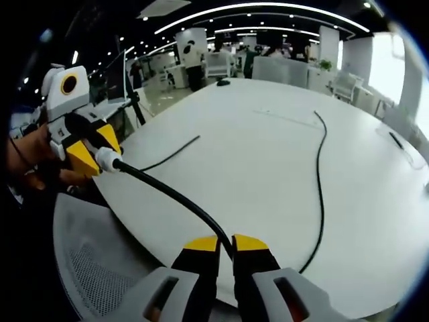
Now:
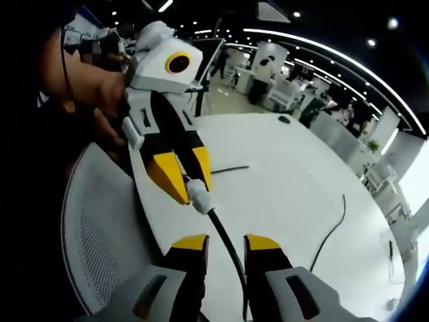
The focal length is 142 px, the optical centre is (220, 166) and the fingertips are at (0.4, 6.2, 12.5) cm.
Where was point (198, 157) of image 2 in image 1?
[102, 133]
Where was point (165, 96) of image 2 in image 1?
[74, 112]
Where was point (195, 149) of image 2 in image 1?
[99, 129]
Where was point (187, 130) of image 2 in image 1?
[92, 122]
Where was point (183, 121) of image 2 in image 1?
[88, 118]
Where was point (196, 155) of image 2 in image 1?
[100, 133]
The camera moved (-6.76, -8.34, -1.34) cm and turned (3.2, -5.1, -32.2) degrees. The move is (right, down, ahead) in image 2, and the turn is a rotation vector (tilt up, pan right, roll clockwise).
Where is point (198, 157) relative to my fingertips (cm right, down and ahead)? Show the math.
Match in image 1: (102, 133)
Lens distortion: too large to triangulate
Depth ≈ 13.7 cm
Right of the camera = (x − centre x) × depth / focal length = (198 − 220) × 13.7 / 142 = -2.1 cm
Down from the camera = (y − centre y) × depth / focal length = (157 − 166) × 13.7 / 142 = -0.9 cm
Offset = (right, down, depth) − fingertips = (-2.1, -0.9, 13.7) − (0.4, 6.2, 12.5) = (-2.5, -7.1, 1.2) cm
Between the fingers? no
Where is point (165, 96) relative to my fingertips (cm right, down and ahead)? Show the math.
Match in image 1: (74, 112)
Lens distortion: too large to triangulate
Depth ≈ 14.0 cm
Right of the camera ≈ -6.4 cm
Down from the camera ≈ -8.1 cm
Offset = (right, down, depth) − fingertips = (-6.4, -8.1, 14.0) − (0.4, 6.2, 12.5) = (-6.8, -14.3, 1.5) cm
Between the fingers? no
